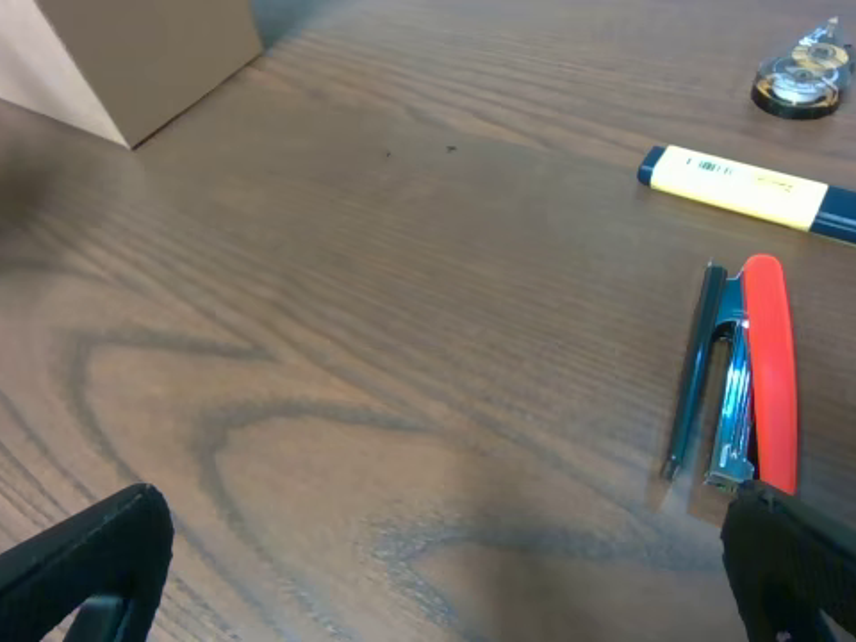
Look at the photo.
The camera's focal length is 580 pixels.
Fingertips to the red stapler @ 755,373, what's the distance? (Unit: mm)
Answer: 160
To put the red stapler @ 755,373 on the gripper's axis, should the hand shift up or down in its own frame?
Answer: down
